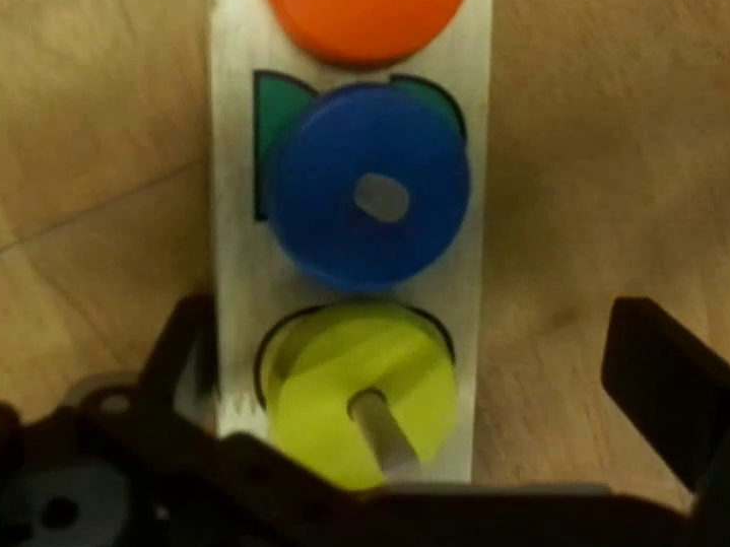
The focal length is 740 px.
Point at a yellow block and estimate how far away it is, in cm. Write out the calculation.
Position in the image: (360, 347)
Edge pixels: (268, 414), (454, 375)
Apparent size = sqrt((454 - 268)**2 + (414 - 375)**2) = 190 px
Physical size ~ 4.0 cm
Distance from the camera = focal length * physical size / apparent size = 740 * 4.0 / 190 = 15.6 cm
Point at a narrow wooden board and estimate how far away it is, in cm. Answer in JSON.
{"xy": [265, 291], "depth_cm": 15.7}
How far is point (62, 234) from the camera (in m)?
0.15
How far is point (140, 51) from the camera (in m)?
0.15
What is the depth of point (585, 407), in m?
0.18
